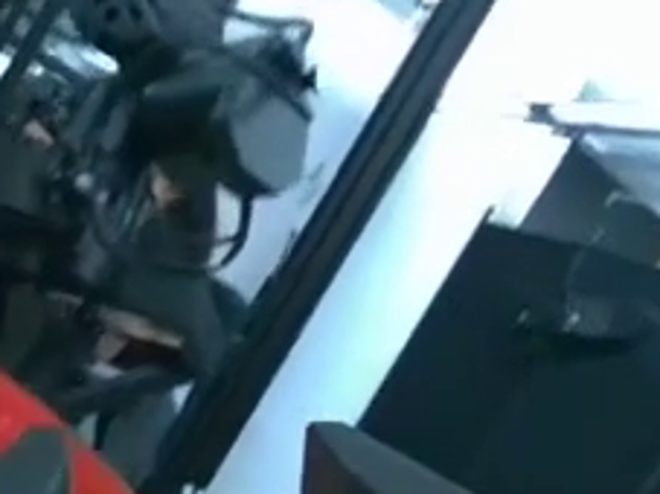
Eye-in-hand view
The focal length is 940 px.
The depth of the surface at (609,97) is 3.7 metres.
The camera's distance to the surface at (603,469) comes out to 2.6 metres.
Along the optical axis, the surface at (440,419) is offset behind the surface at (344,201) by 2.3 metres.
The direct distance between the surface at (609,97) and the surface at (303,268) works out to 3.1 metres.
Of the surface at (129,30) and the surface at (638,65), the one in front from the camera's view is the surface at (129,30).
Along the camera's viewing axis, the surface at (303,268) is 0.8 metres out.
